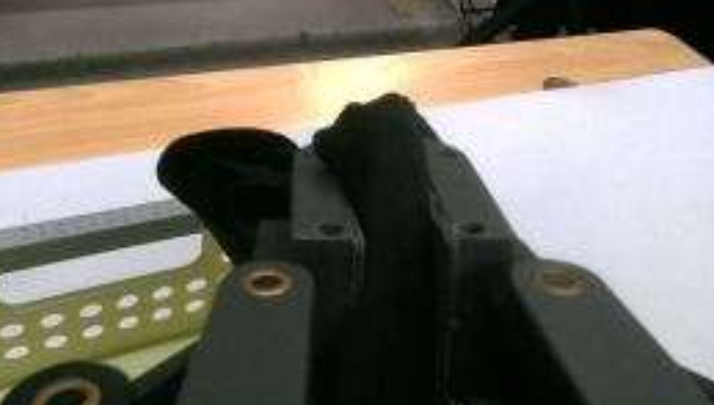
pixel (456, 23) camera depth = 1.823m
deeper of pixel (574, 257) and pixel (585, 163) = pixel (585, 163)
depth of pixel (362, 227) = 0.088m
